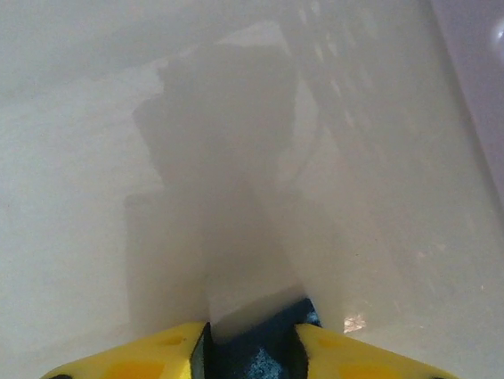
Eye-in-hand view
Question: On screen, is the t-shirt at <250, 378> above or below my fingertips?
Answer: The t-shirt at <250, 378> appears below the fingertips in the shot.

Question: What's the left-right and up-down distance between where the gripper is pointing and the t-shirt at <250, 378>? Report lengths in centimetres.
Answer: 0.0 centimetres to the right and 0.8 centimetres down should do it.

